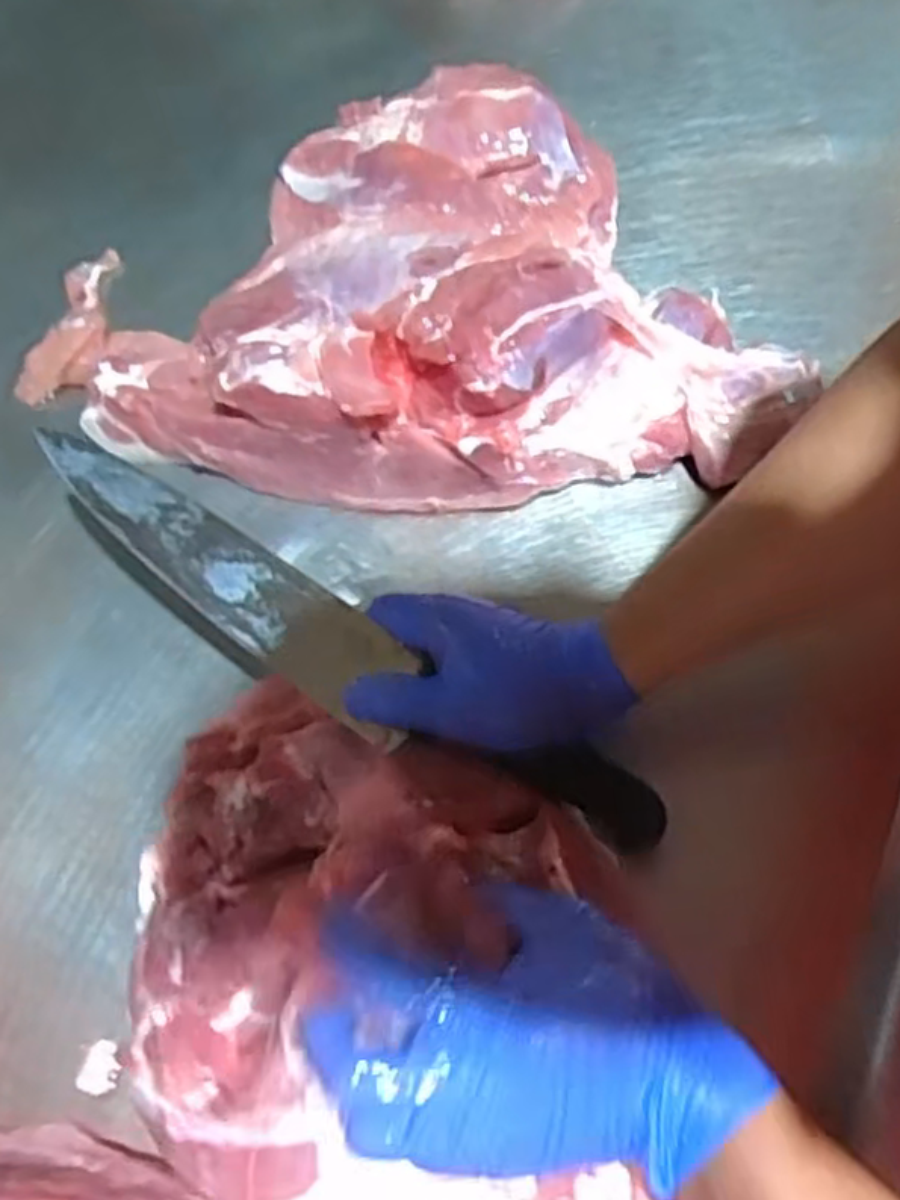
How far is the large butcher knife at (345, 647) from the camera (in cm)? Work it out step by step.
Edges: (39, 445), (666, 833)
Actual size parallel to the image plane ≈ 36.0 cm
Size in the image = √((666 − 39)² + (833 − 445)²) = 737 px
Focal length ≈ 1030 px
Depth = focal length × actual size ÷ size in the image = 1030 × 36.0 ÷ 737 = 50.3 cm
